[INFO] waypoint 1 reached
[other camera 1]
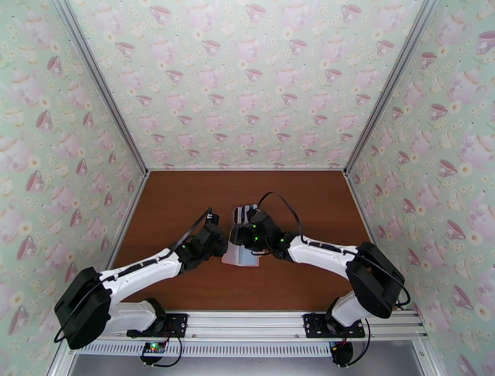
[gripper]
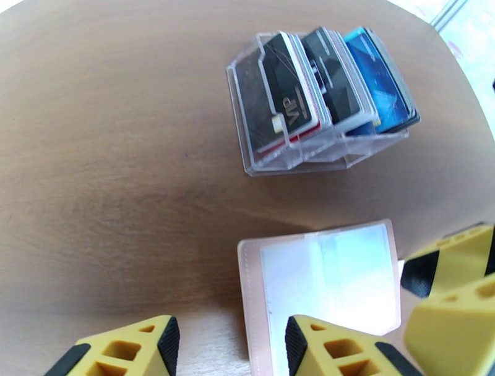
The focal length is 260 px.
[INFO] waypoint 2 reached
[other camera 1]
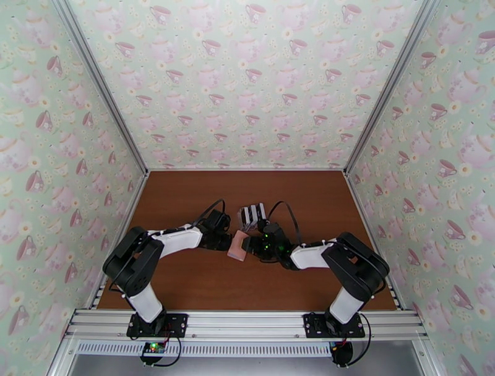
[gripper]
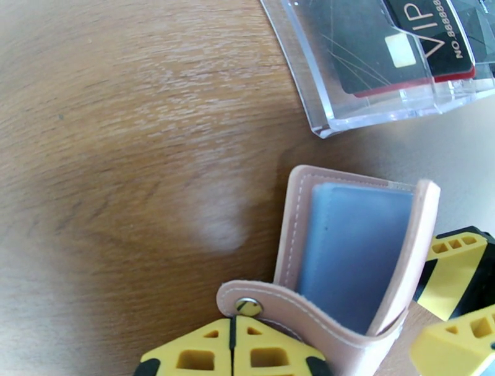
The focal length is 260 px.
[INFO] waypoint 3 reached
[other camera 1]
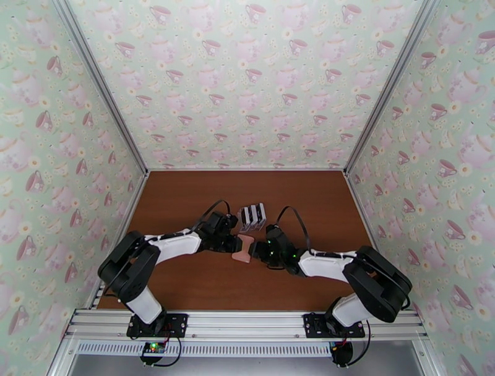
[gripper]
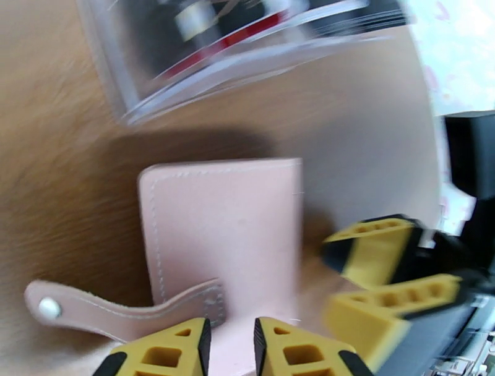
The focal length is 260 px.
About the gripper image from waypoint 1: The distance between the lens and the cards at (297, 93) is 6.2 inches.
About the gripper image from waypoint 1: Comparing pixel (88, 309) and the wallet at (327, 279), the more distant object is the wallet at (327, 279).
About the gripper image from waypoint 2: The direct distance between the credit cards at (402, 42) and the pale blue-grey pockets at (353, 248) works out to 2.6 inches.
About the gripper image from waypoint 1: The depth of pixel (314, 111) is 6.0 inches.
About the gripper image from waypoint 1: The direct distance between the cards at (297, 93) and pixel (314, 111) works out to 0.7 inches.
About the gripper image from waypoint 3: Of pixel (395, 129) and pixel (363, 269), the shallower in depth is pixel (363, 269).
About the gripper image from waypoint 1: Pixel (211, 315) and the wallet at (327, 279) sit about 3.5 inches from each other.
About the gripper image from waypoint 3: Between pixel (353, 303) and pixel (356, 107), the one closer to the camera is pixel (353, 303).
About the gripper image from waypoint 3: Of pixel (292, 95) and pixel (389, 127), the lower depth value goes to pixel (292, 95).
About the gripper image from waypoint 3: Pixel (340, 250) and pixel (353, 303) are 2.4 inches apart.
